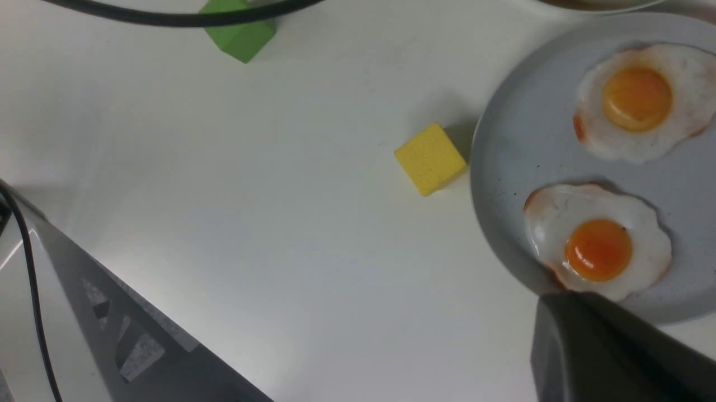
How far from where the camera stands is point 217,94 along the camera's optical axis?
0.42 m

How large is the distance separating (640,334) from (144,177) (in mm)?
424

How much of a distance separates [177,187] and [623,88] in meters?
0.34

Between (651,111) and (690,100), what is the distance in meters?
0.02

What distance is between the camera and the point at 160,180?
17.03 inches

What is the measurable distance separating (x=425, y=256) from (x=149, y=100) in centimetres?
27.1

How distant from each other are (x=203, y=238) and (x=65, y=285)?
169mm

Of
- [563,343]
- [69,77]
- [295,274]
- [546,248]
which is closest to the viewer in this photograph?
[563,343]

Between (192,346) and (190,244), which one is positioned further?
(192,346)

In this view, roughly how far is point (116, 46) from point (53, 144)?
0.357 ft

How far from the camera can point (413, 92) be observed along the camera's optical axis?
0.37 meters

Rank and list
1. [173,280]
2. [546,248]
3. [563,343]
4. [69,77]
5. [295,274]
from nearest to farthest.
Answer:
[563,343], [546,248], [295,274], [173,280], [69,77]

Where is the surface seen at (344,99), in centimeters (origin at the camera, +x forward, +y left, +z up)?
(38.5, 1.8, 8.5)

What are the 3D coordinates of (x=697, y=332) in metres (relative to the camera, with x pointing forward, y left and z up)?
(0.315, -0.204, -0.076)

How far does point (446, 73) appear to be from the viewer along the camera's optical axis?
0.36m

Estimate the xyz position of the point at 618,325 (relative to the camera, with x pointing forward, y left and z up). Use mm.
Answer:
(94, -46, -21)

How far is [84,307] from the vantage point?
1.604 feet

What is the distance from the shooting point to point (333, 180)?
0.39 m

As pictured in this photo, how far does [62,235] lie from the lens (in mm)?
468

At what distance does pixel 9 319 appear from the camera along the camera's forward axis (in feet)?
1.61

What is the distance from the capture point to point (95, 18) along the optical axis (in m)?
0.46

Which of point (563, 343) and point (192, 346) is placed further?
point (192, 346)
